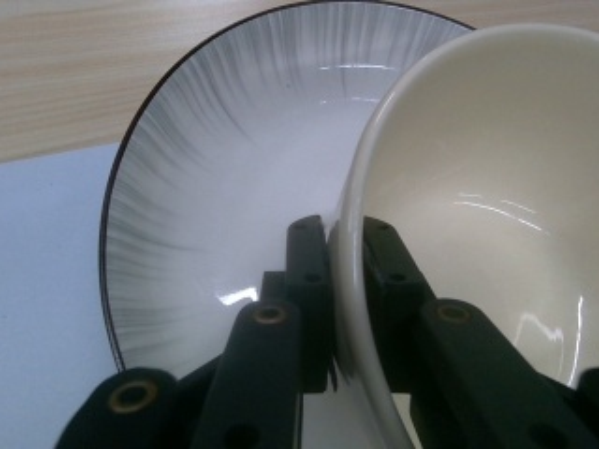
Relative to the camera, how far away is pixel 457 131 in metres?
0.114

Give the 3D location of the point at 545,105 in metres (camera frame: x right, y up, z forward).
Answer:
(0.064, 0.031, 0.105)

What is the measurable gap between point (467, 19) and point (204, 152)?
0.196m

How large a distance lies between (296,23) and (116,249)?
9.9 centimetres

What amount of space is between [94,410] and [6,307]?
0.083 meters

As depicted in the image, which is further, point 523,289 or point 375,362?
point 523,289

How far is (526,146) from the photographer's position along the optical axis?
118 millimetres

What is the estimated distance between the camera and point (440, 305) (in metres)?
0.066

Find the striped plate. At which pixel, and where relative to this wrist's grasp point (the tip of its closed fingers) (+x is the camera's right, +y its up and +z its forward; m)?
(212, 188), offset (-0.038, 0.019, 0.017)

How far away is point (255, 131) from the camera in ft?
0.469

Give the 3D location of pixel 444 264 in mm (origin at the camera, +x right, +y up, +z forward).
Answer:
(46, -13, 129)

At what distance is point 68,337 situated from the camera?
0.116m

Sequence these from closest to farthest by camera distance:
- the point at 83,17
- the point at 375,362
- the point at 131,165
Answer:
the point at 375,362 → the point at 131,165 → the point at 83,17

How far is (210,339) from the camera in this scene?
115 millimetres

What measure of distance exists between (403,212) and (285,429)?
9.5cm

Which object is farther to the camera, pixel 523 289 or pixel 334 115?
pixel 334 115

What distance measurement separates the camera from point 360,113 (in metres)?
0.158

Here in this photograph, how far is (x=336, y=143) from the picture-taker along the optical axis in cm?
15.3
